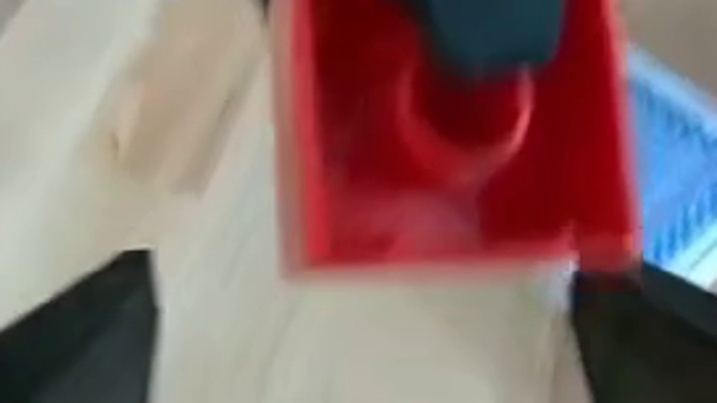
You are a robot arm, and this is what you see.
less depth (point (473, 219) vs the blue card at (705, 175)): Point (473, 219)
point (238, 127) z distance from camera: 25.0 centimeters
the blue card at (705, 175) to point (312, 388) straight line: 11.0 centimeters
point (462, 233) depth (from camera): 8.5 centimeters
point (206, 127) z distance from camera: 25.0 centimeters
